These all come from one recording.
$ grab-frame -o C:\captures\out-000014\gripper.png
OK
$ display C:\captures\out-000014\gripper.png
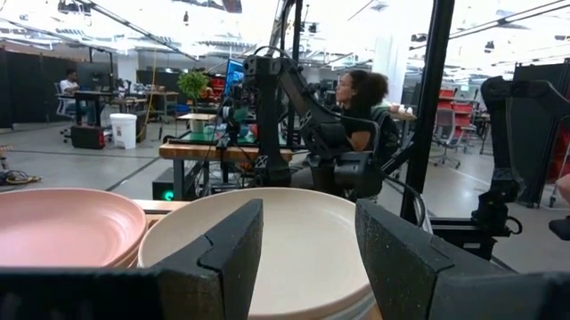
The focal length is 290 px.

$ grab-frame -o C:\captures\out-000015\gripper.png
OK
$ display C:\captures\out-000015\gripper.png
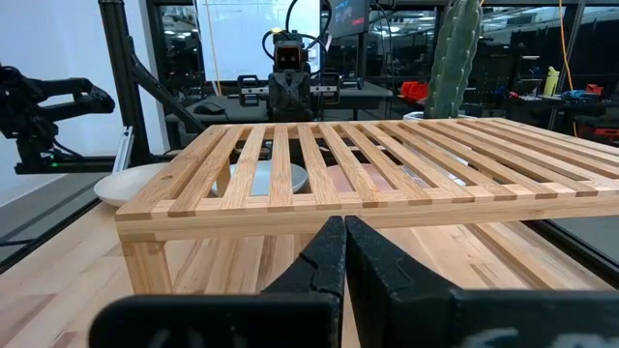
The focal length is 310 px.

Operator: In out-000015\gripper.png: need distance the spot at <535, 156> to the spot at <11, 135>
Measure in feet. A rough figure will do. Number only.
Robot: 3
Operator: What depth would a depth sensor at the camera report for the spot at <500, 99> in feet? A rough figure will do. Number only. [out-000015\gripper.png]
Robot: 8
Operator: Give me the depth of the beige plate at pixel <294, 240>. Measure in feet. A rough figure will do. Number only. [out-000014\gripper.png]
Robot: 1
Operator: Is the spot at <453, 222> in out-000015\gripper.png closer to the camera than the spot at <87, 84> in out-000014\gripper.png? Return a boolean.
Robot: True
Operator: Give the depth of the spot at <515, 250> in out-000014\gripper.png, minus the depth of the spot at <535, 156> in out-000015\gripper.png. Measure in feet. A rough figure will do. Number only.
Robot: 7
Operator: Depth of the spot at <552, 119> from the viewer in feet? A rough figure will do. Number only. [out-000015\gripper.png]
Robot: 11
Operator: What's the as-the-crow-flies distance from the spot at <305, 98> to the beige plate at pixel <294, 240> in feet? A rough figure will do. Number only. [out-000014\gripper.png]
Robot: 1
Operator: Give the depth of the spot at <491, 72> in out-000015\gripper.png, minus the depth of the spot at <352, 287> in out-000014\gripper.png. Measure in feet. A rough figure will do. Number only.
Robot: 7
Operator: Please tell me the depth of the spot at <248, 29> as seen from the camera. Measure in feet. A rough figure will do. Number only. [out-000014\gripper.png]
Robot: 16
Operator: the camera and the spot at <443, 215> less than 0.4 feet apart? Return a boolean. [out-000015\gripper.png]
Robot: False
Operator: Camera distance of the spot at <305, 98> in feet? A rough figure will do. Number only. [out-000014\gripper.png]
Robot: 2
